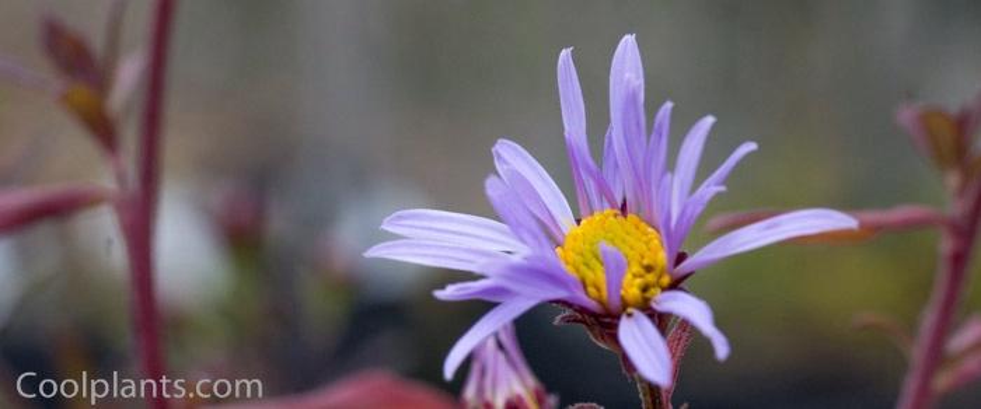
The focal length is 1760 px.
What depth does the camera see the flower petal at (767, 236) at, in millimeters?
126 mm
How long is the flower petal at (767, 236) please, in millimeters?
13 mm
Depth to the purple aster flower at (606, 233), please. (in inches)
5.5 in
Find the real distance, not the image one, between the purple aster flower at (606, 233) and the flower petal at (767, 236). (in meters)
0.017 m
